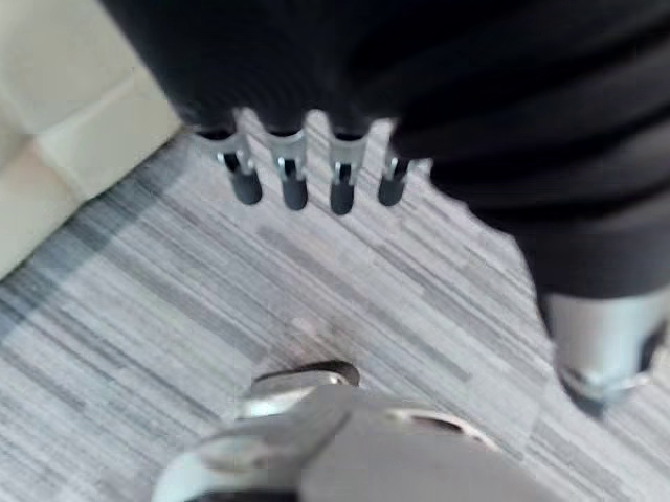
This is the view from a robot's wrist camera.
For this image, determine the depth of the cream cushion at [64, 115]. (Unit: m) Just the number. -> 0.295
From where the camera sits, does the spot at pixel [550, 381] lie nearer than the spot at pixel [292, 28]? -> no
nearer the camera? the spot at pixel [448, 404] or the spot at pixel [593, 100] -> spot at pixel [593, 100]
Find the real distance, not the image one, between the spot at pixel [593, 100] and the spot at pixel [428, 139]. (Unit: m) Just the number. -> 0.030
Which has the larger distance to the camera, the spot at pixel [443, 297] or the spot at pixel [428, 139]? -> spot at pixel [443, 297]
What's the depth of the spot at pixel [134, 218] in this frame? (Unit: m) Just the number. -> 0.508
